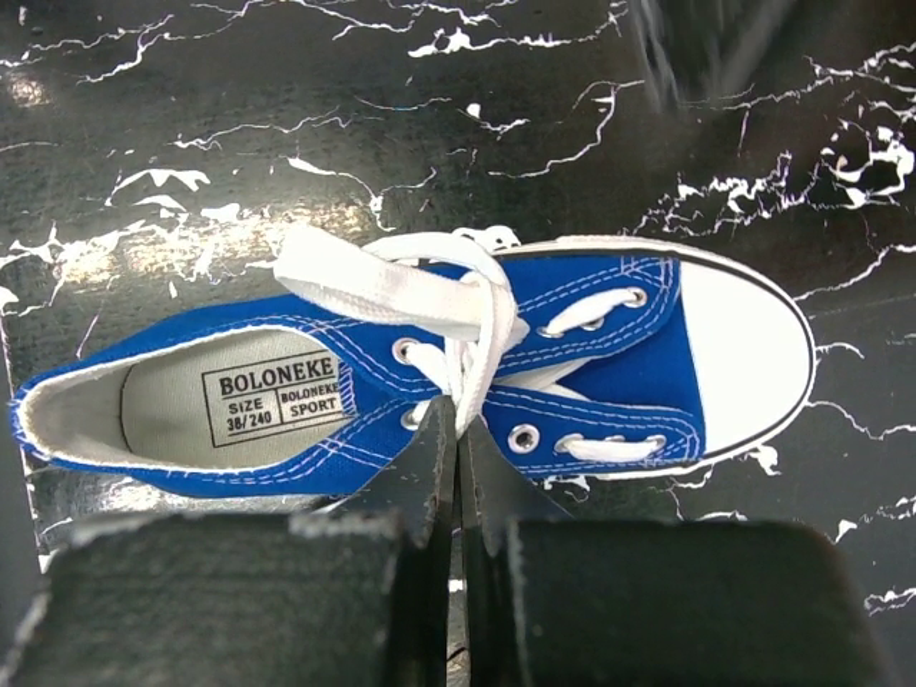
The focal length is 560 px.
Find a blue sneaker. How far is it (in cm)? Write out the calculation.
Location: (619, 357)
Edges: (59, 368), (811, 347)
Span in the image = sqrt((811 - 59)**2 + (368 - 347)**2) = 752 px
Actual span ~ 23.6 cm
Distance = focal length * actual span / span in the image = 560 * 23.6 / 752 = 17.6 cm
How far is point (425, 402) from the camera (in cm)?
16.0
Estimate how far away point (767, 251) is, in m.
0.244
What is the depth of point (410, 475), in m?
0.096
